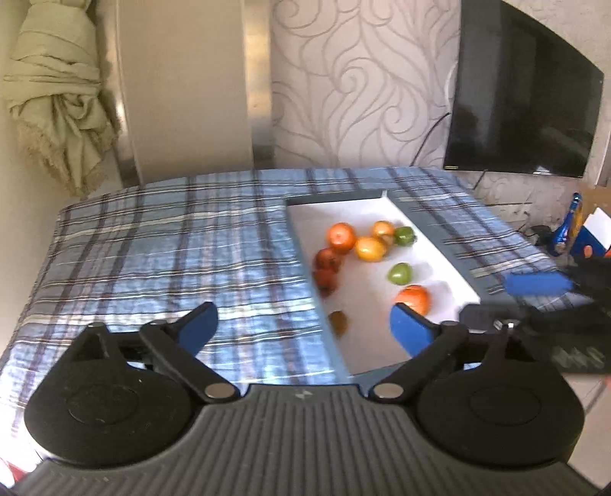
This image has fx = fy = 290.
[INFO] object width the yellow fruit @ 370,248: 4.0cm.
[INFO] farther one between the white shallow tray and the yellow fruit @ 370,248: The yellow fruit.
[INFO] true distance the yellow fruit @ 370,248 to the white shallow tray @ 367,347: 13.0cm.
